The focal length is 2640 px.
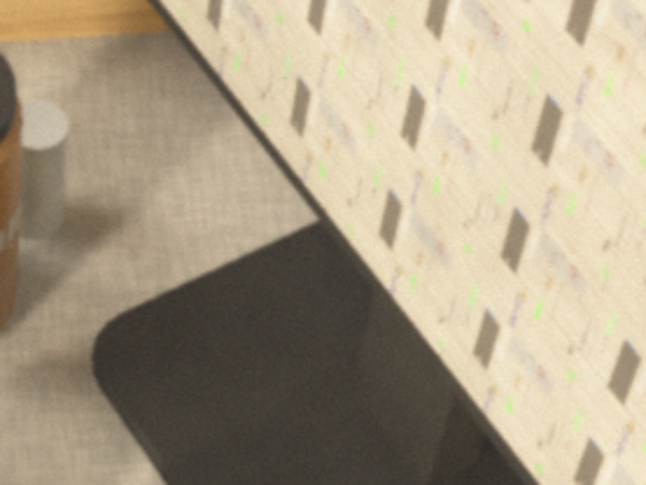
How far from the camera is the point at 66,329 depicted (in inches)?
44.74

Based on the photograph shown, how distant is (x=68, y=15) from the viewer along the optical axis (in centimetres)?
121.9

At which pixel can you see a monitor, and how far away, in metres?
[542,192], 0.895 metres

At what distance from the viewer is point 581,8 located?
2.709ft

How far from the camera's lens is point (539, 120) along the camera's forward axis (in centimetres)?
87.6

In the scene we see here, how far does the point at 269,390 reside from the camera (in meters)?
1.118

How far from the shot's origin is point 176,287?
1144mm

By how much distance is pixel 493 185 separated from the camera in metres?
0.922

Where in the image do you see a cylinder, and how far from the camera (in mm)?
(43,169), 1120 mm

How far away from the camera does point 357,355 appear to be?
44.64 inches
